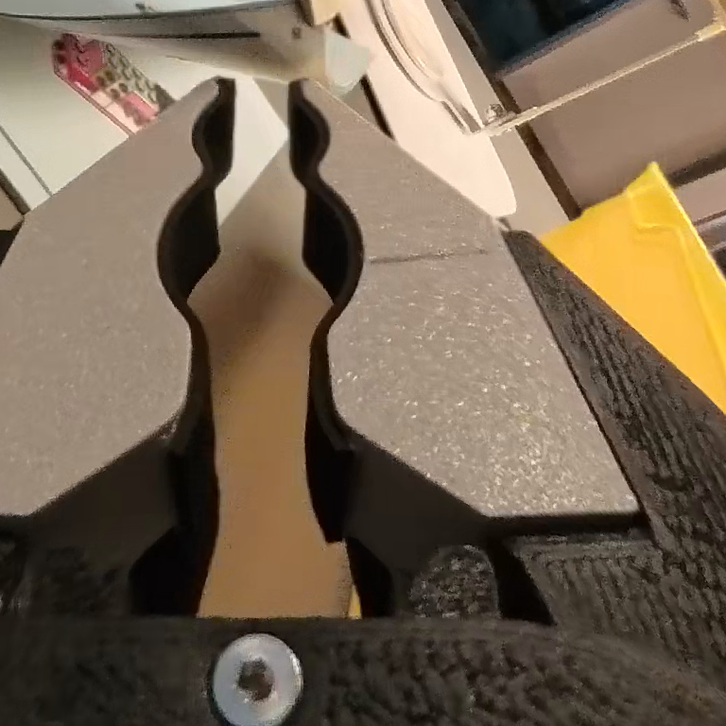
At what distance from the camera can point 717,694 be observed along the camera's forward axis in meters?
0.065

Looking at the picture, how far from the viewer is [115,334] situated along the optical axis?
0.081 metres

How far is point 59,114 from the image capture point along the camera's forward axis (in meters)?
0.166

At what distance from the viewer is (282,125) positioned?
0.262 m

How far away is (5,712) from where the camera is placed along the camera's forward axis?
0.178ft

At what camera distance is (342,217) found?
3.83 inches

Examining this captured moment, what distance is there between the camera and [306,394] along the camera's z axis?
22.5 centimetres

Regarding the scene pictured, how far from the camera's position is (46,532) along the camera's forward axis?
67 mm
